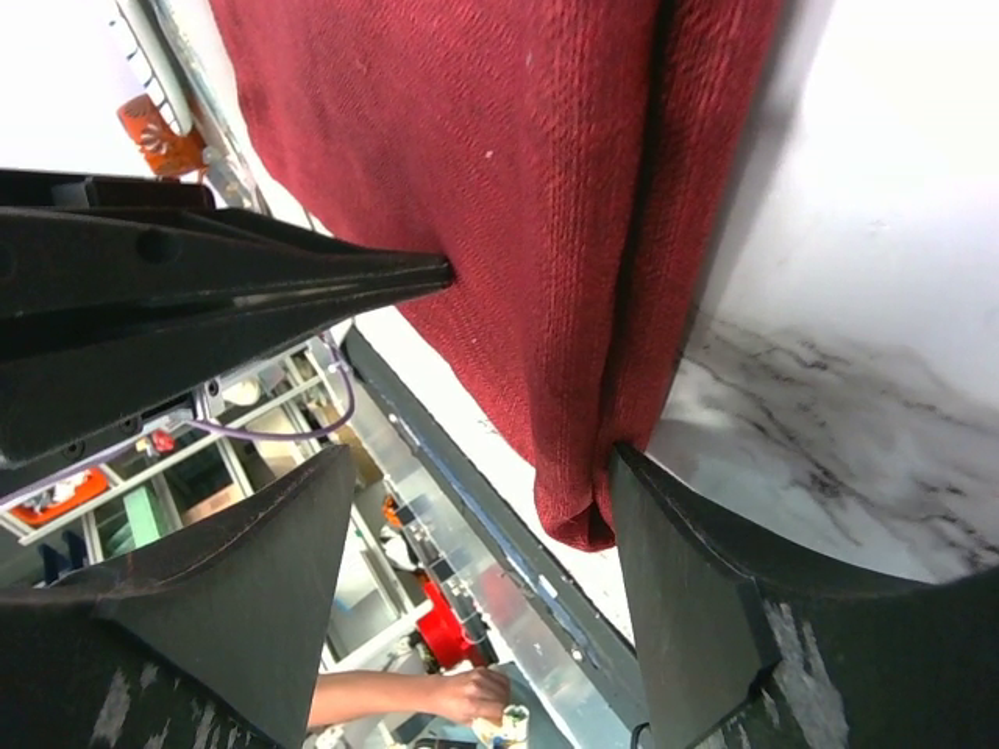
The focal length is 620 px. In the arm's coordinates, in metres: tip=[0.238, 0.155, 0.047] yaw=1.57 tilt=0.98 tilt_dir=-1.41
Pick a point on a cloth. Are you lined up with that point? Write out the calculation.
Cloth: pixel (542, 141)
Spot straight below the gripper: (593, 386)
Gap right in the picture ~ -0.002 m
Gap up in the picture ~ 0.082 m
Picture right, in the arm's axes = (cos(yaw), sin(yaw)) = (cos(1.57), sin(1.57)) = (0.001, 1.000)
Picture up, in the arm's axes = (-sin(yaw), cos(yaw)) = (-1.000, 0.001)
Move = gap right * picture right + gap up * picture up = -0.002 * (0.001, 1.000) + 0.082 * (-1.000, 0.001) = (-0.082, -0.002) m
Target = tip + move = (0.238, 0.155) + (-0.082, -0.002) = (0.156, 0.153) m
Distance to move = sqrt((-0.082)**2 + (-0.002)**2) = 0.082 m
Lined up (within 0.02 m)? 0.082 >= 0.02, so no
